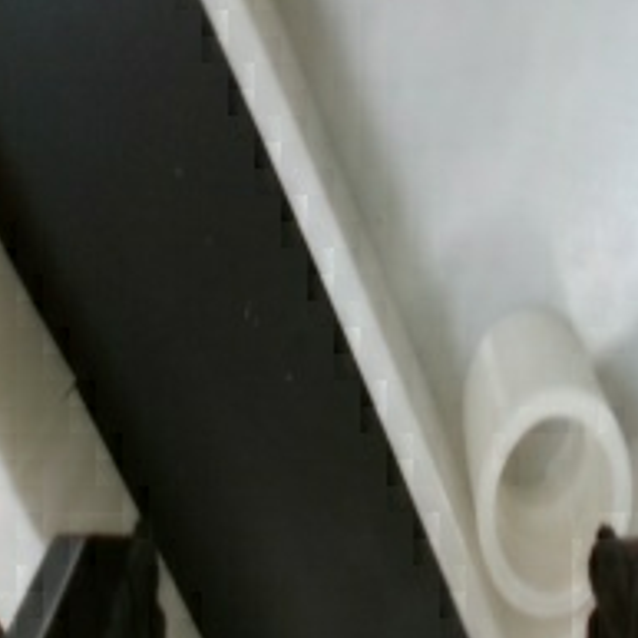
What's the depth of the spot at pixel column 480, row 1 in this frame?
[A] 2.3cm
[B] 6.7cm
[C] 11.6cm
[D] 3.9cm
[C] 11.6cm
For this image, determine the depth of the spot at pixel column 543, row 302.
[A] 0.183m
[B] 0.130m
[B] 0.130m
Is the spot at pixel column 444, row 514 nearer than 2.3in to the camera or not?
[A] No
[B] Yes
[A] No
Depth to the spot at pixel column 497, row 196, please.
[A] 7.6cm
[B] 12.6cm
[B] 12.6cm
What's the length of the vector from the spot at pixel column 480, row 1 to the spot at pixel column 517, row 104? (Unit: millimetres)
16mm
